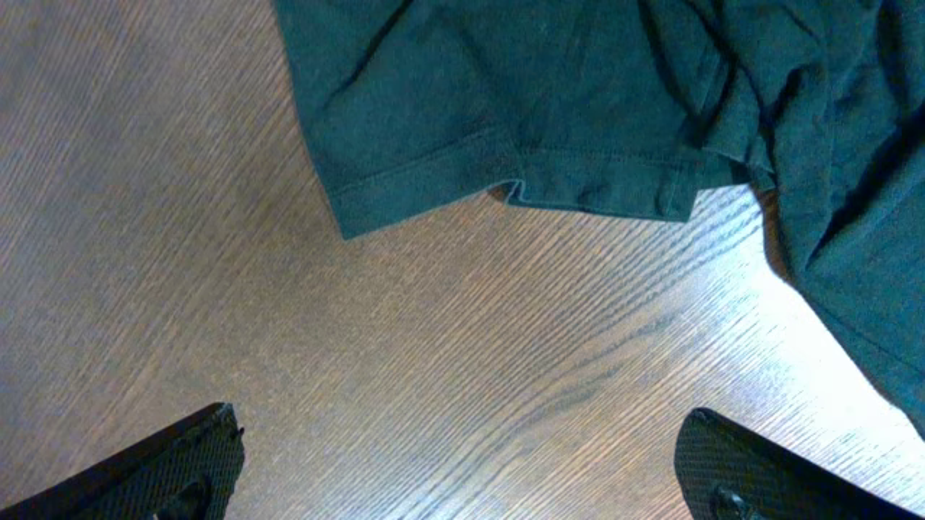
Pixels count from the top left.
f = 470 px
Work out how far left or right the dark teal garment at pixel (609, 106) is from the claw. Round it. Answer in a sentence.
The off-center distance of the dark teal garment from the gripper centerline is 6cm right.
How far ahead of the fingertips is the dark teal garment, measured along the gripper's pointing direction? Round it. Answer in a sentence.
To be level with the dark teal garment, the gripper must still advance 13cm.
In the wrist camera image, does the gripper need to move up or down to point straight at the dark teal garment? Answer in a sentence.
To point right at the dark teal garment, the image-frame shift for the gripper is up.
